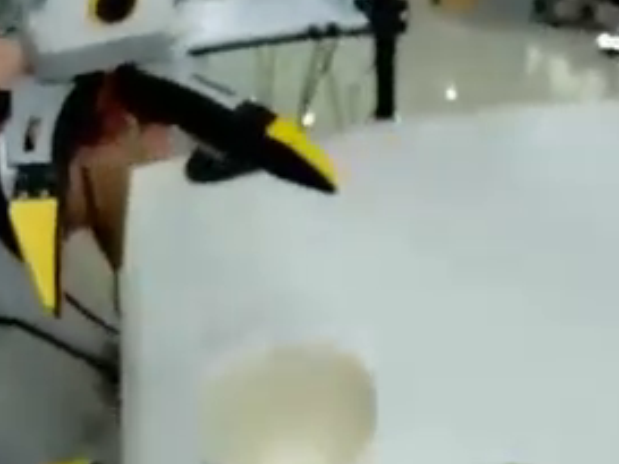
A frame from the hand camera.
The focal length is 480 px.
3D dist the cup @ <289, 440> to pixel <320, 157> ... 14.5 centimetres.
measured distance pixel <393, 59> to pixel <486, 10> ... 457.9 centimetres.
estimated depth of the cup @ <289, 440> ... 16.8 centimetres.
